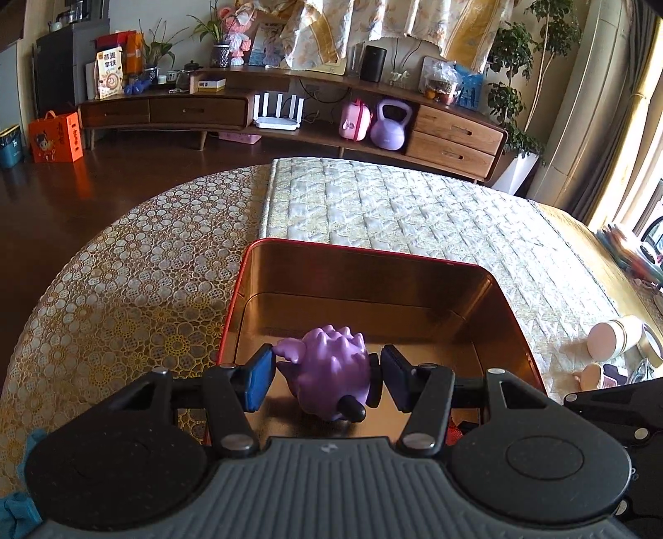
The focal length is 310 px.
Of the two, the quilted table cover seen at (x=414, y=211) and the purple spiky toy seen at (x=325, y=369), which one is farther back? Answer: the quilted table cover
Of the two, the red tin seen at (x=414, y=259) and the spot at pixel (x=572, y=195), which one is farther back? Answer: the spot at pixel (x=572, y=195)
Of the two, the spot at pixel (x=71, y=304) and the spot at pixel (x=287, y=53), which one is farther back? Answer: the spot at pixel (x=287, y=53)
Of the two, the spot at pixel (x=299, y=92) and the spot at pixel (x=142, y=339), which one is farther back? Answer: the spot at pixel (x=299, y=92)
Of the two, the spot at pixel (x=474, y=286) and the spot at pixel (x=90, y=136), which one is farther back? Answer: the spot at pixel (x=90, y=136)
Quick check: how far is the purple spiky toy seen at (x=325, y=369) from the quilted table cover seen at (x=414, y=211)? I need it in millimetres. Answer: 309 millimetres
